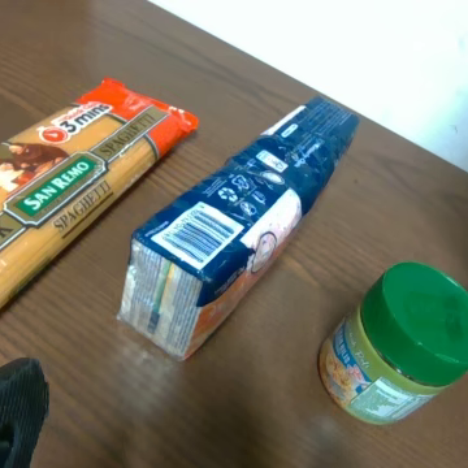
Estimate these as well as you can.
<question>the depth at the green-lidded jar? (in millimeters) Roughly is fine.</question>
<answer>215mm.</answer>
